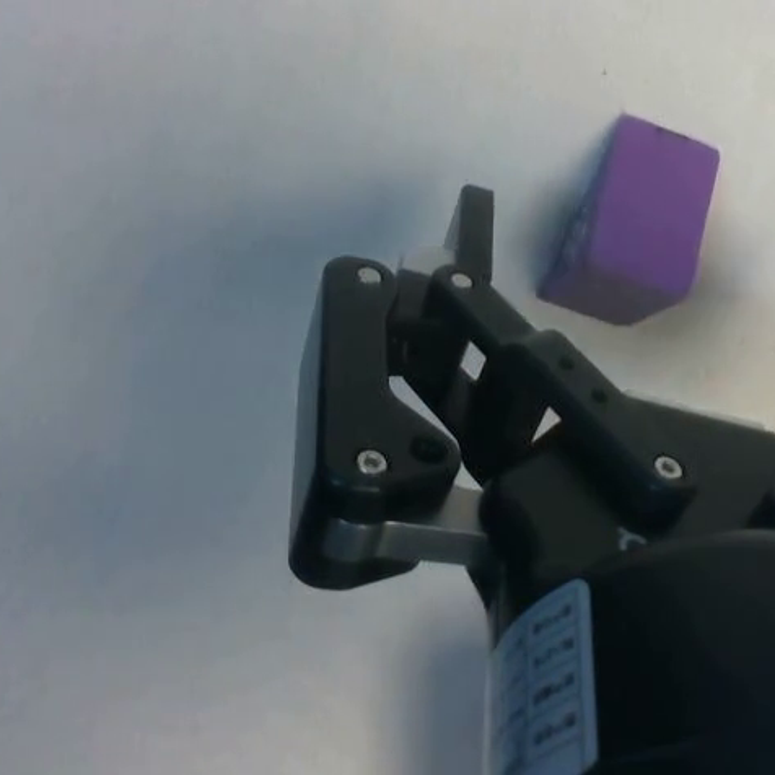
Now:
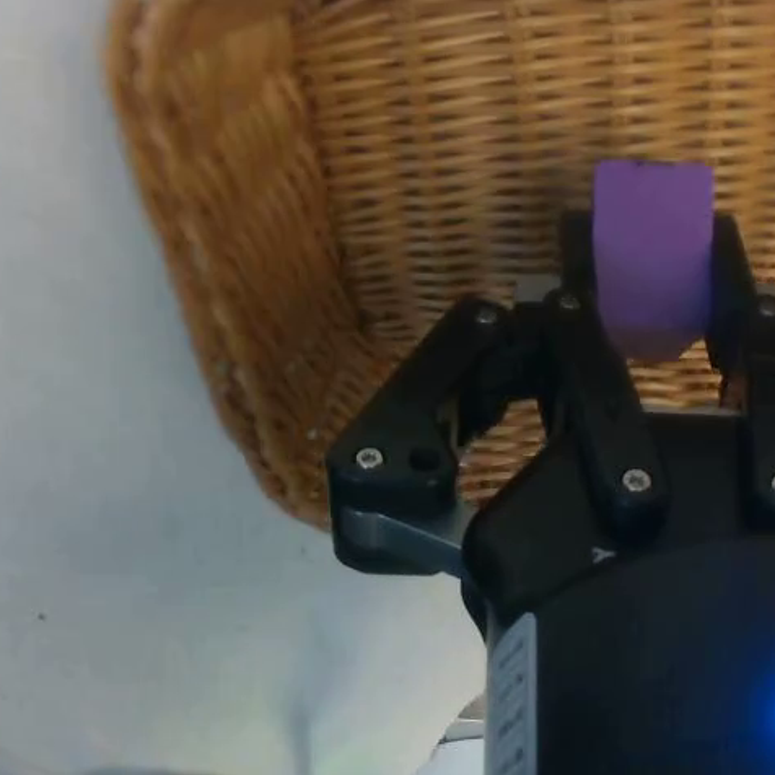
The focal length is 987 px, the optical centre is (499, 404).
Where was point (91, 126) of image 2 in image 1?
[414, 677]
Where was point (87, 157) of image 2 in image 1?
[400, 691]
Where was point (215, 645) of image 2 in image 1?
out of view
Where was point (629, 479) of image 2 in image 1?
moved
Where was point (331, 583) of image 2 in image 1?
out of view
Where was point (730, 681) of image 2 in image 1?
on the gripper
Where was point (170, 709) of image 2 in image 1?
out of view
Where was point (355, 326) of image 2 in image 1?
out of view
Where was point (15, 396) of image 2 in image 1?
out of view
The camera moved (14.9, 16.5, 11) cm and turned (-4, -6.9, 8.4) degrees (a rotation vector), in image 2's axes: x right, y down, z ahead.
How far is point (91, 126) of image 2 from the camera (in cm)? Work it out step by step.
Match in image 1: (414, 677)
Lens distortion: small
With the camera's turn undone = (414, 677) rotated by (4, 6.9, -8.4) degrees = (568, 605)
Shift in y = 605 − 126 = 479 px
Pixels from centre = 605 − 404 = 201 px
Depth = (focal length × move down − pixels from centre × move ahead) / shift = (987 × 16.5 − 201 × 11) / 479 = (16285.5 − 2211) / 479 = 14074.5 / 479 = 29.4 cm
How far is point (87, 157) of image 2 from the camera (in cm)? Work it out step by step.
Match in image 1: (400, 691)
Lens distortion: small
With the camera's turn undone = (400, 691) rotated by (4, 6.9, -8.4) degrees = (557, 620)
Shift in x = 557 − 87 = 470 px
Pixels from centre = 557 − 499 = 58 px
Depth = (focal length × move right − pixels from centre × move ahead) / shift = (987 × 14.9 − 58 × 11) / 470 = (14706.3 − 638) / 470 = 14068.3 / 470 = 29.9 cm
